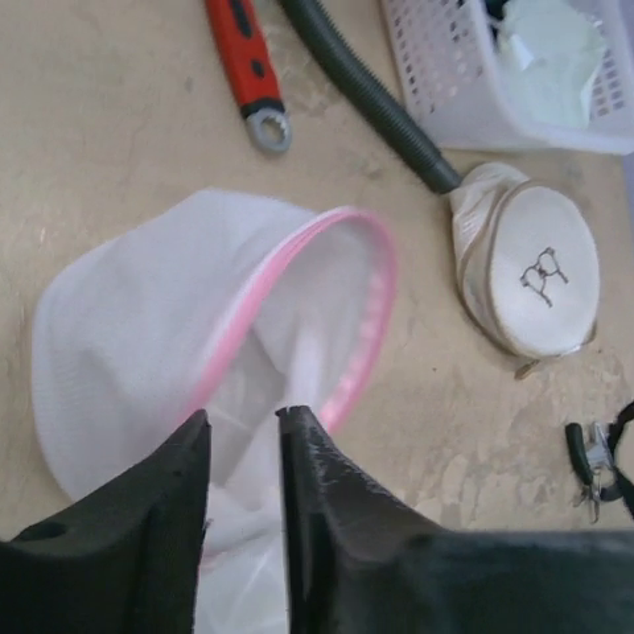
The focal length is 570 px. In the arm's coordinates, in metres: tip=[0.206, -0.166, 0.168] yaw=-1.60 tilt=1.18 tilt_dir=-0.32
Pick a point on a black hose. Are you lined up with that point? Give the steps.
Black hose: pixel (354, 79)
Where the gripper would land, going straight down: (73, 441)
Gap right in the image ≈ 0.175 m
Gap up in the image ≈ 0.273 m
Image right, in the arm's axes = (cos(yaw), sin(yaw)) = (cos(-1.60), sin(-1.60)) = (-0.029, -1.000)
Image up, in the arm's axes = (-sin(yaw), cos(yaw)) = (1.000, -0.029)
Move = gap right × image right + gap up × image up = 0.175 × (-0.029, -1.000) + 0.273 × (1.000, -0.029) = (0.268, -0.183) m
Goal = tip + move = (0.206, -0.166) + (0.268, -0.183) = (0.474, -0.349) m
Distance to move = √(0.268² + (-0.183)²) = 0.325 m
Lined up (within 0.02 m)? 0.325 ≥ 0.02, so no
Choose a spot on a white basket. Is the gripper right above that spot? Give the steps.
White basket: pixel (458, 106)
Where the gripper would land, going straight down: (73, 441)
Gap right in the image ≈ 0.235 m
Gap up in the image ≈ 0.248 m
Image right, in the arm's axes = (cos(yaw), sin(yaw)) = (cos(-1.60), sin(-1.60)) = (-0.029, -1.000)
Image up, in the arm's axes = (-sin(yaw), cos(yaw)) = (1.000, -0.029)
Move = gap right × image right + gap up × image up = 0.235 × (-0.029, -1.000) + 0.248 × (1.000, -0.029) = (0.241, -0.242) m
Goal = tip + move = (0.206, -0.166) + (0.241, -0.242) = (0.447, -0.408) m
Distance to move = √(0.241² + (-0.242)²) = 0.342 m
Lined up (within 0.02 m)? 0.342 ≥ 0.02, so no
